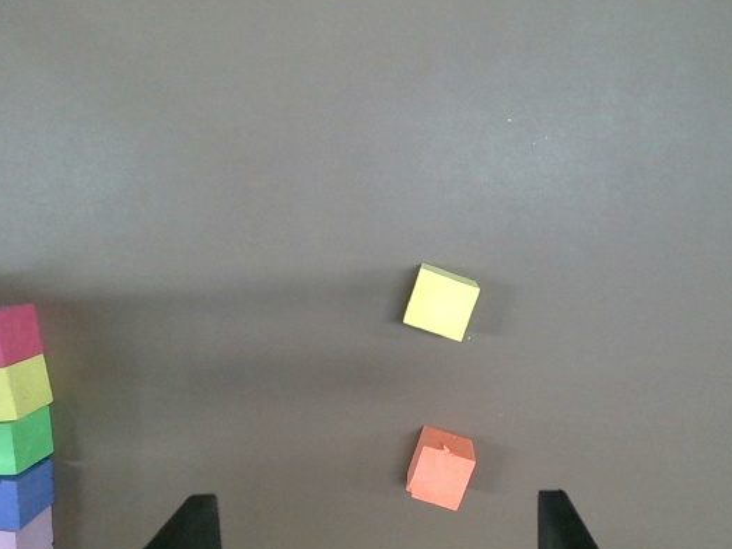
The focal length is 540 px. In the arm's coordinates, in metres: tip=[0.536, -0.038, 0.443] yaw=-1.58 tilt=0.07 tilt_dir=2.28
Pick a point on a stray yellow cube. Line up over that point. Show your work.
Stray yellow cube: pixel (442, 300)
Where the gripper would land: (421, 299)
Gap right in the picture ≈ 0.022 m
Gap up in the picture ≈ -0.002 m
Picture right, in the arm's axes = (cos(yaw), sin(yaw)) = (cos(-1.58), sin(-1.58)) = (-0.009, -1.000)
Picture up, in the arm's axes = (-sin(yaw), cos(yaw)) = (1.000, -0.009)
Move = gap right * picture right + gap up * picture up = 0.022 * (-0.009, -1.000) + (-0.002) * (1.000, -0.009) = (-0.002, -0.022) m
New position = tip + move = (0.536, -0.038) + (-0.002, -0.022) = (0.534, -0.060) m
Distance to move = sqrt((-0.002)^2 + (-0.022)^2) = 0.022 m
Already lined up (within 0.02 m)? 0.022 >= 0.02, so no
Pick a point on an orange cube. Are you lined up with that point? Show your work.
Orange cube: pixel (442, 464)
Where the gripper would land: (421, 299)
Gap right in the picture ≈ 0.021 m
Gap up in the picture ≈ -0.178 m
Picture right, in the arm's axes = (cos(yaw), sin(yaw)) = (cos(-1.58), sin(-1.58)) = (-0.009, -1.000)
Picture up, in the arm's axes = (-sin(yaw), cos(yaw)) = (1.000, -0.009)
Move = gap right * picture right + gap up * picture up = 0.021 * (-0.009, -1.000) + (-0.178) * (1.000, -0.009) = (-0.178, -0.019) m
New position = tip + move = (0.536, -0.038) + (-0.178, -0.019) = (0.358, -0.057) m
Distance to move = sqrt((-0.178)^2 + (-0.019)^2) = 0.179 m
Lined up (within 0.02 m)? 0.179 >= 0.02, so no
